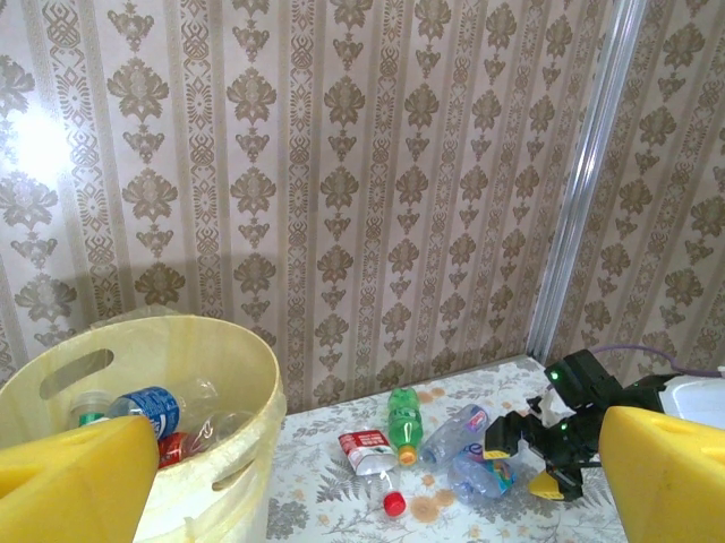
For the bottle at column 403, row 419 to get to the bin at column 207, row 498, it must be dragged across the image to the left.
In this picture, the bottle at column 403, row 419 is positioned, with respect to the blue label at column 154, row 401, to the right.
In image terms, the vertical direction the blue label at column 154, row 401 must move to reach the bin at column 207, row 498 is down.
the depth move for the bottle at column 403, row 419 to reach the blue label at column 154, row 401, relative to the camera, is closer
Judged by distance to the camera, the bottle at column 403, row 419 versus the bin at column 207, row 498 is farther.
